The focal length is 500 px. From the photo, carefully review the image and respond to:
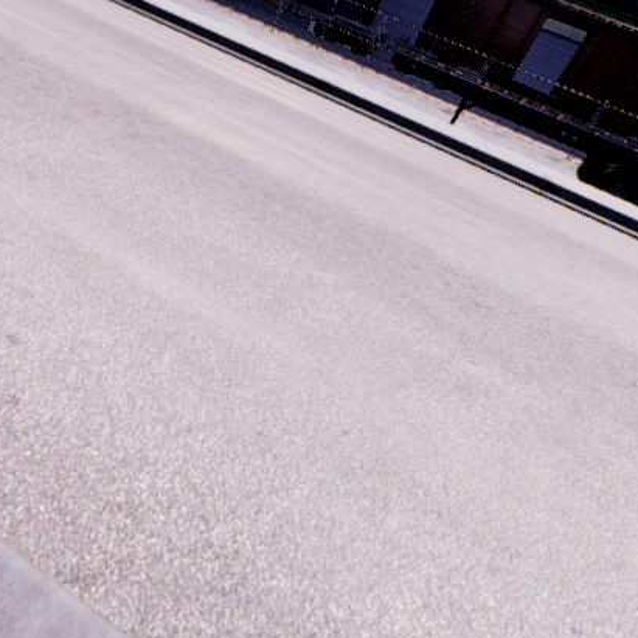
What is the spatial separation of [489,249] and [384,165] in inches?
89.1

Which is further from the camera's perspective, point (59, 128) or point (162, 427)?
point (59, 128)

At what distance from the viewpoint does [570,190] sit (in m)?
10.5

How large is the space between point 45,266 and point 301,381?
4.44 ft

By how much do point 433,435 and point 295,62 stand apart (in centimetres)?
1163

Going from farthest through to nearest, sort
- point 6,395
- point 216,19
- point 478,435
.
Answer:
point 216,19, point 478,435, point 6,395

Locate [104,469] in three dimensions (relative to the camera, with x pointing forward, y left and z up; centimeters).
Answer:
(159, 70, -49)

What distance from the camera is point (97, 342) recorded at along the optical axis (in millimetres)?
2006

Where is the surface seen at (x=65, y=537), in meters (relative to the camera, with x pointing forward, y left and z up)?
(1.38, 0.72, -0.61)

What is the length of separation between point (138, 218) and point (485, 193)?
21.9 feet

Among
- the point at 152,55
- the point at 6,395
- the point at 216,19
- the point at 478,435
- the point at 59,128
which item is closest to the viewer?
the point at 6,395

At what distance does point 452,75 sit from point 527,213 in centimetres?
744

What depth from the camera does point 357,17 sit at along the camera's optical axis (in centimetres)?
2252

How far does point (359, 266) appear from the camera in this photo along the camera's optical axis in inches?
150

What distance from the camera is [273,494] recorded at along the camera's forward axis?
6.00 ft

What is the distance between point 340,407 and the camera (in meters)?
2.38

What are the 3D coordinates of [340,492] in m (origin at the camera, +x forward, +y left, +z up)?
(1.98, -0.07, -0.65)

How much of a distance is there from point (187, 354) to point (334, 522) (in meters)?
0.91

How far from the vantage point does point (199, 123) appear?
5231mm

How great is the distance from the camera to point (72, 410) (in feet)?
5.58

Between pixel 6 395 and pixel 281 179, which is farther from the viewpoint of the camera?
pixel 281 179

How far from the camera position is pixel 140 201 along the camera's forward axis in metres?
3.18

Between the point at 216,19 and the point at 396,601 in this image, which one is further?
the point at 216,19
